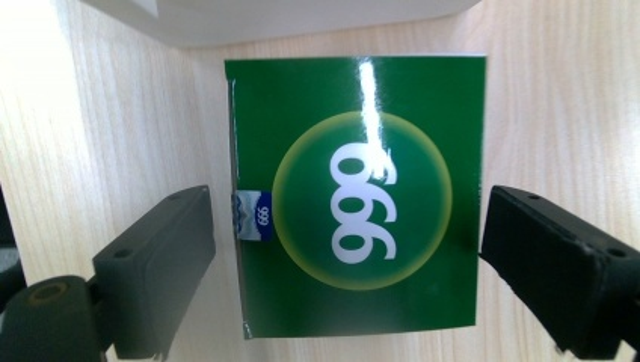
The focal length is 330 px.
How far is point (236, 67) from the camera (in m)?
0.093
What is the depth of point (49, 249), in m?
0.173
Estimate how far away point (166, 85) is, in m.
0.163
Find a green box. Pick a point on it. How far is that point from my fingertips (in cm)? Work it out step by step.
Where the fingertips would meet: pixel (345, 199), depth ≈ 11.2 cm
Green box: pixel (356, 136), depth ≈ 9.7 cm
Forward = object depth - fingertip depth = 9.7 - 11.2 = -1.5 cm
Right of the fingertips ≈ 0.2 cm
Down from the fingertips ≈ -2.0 cm
Distance = √(forward² + right² + down²) = √((-1.5)² + 0.2² + (-2.0)²) = 2.5 cm
